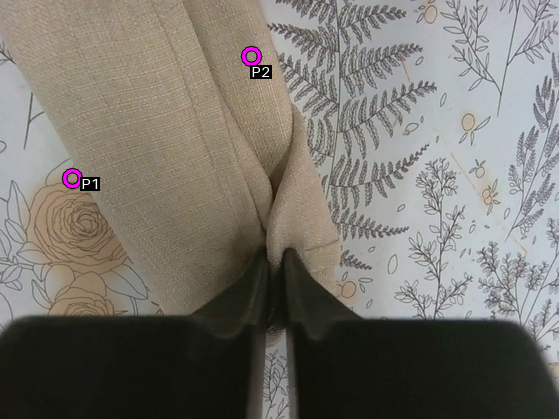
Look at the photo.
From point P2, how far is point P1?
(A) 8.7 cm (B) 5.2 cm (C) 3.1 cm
(A)
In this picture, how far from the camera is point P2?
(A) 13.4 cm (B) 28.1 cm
(A)
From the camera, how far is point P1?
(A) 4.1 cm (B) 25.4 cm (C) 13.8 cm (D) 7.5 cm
(C)
